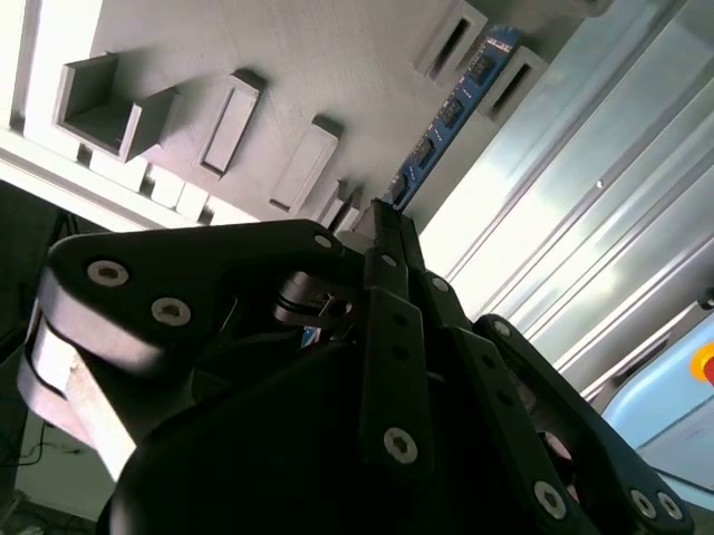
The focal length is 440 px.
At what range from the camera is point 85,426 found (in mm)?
75

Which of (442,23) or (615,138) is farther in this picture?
(615,138)

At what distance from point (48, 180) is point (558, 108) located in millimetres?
311

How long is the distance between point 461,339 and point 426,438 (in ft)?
0.114

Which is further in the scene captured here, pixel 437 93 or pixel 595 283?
pixel 595 283

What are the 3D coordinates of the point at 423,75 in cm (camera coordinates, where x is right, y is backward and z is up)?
(3.2, -20.6, 8.8)

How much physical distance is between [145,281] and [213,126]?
7.08 inches

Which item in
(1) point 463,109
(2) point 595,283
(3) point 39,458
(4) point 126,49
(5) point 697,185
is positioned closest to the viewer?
(1) point 463,109

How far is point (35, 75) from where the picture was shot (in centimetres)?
24.5

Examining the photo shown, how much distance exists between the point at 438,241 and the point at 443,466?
219mm

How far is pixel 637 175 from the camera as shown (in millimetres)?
256

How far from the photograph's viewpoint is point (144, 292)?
0.075 meters

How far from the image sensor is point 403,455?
0.214ft

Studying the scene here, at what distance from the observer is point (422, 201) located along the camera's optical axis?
0.266m

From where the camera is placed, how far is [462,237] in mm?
282

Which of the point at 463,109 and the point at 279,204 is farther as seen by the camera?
the point at 279,204

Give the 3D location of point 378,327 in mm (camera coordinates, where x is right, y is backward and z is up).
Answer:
(5, -90, -13)

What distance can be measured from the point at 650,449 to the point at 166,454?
1.235 feet

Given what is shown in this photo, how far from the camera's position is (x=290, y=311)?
112 mm

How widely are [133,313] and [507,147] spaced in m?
0.229

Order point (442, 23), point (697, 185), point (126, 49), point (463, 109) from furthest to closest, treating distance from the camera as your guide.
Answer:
point (697, 185)
point (126, 49)
point (442, 23)
point (463, 109)

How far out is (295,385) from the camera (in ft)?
0.252

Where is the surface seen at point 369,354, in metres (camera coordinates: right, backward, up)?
(0.003, -0.081, -0.017)
